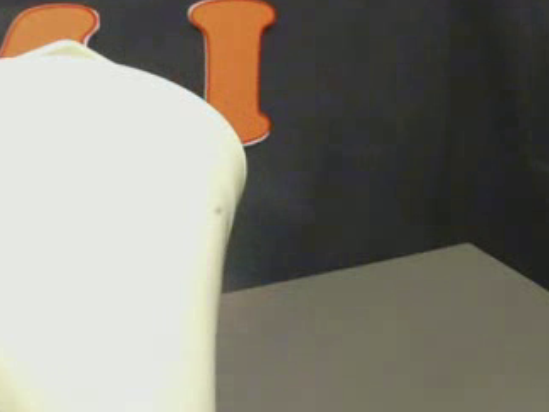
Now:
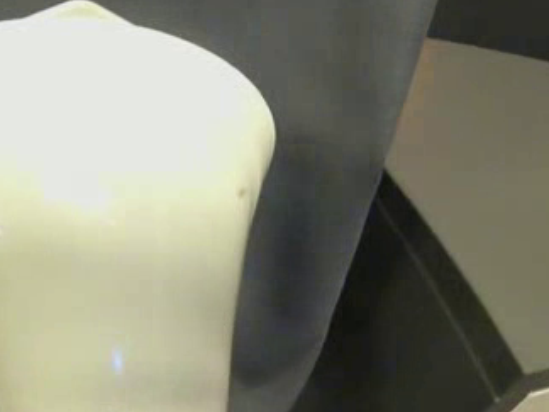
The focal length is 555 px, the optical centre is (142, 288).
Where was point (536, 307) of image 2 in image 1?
out of view
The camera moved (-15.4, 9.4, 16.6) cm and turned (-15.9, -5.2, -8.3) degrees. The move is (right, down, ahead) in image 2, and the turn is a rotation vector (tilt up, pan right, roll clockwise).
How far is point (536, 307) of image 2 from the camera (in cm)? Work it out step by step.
In image 1: out of view, so can't triangulate
Depth ≈ 14.7 cm
